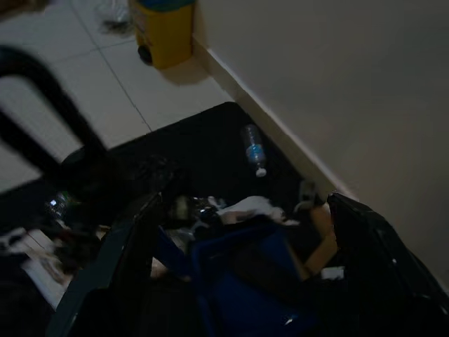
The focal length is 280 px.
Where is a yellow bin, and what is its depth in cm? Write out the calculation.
Position in the image: (164, 31)
Opposite edges: (135, 34), (191, 35)
Size in pixels = √((191 - 135)² + (35 - 34)²) = 56 px
Actual size ≈ 22.4 cm
Depth = focal length · actual size / size in pixels = 280 · 22.4 / 56 = 112.0 cm
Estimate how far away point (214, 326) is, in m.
0.634
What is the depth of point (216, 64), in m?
1.088
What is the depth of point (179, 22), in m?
1.051
